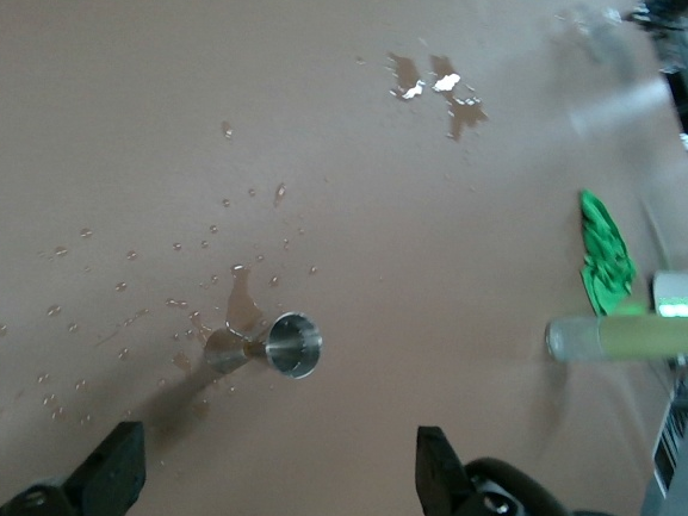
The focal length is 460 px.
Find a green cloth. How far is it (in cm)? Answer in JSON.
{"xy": [609, 272], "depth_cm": 91.1}
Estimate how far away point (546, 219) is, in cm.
84.0
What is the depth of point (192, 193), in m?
0.435
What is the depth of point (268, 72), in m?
0.512
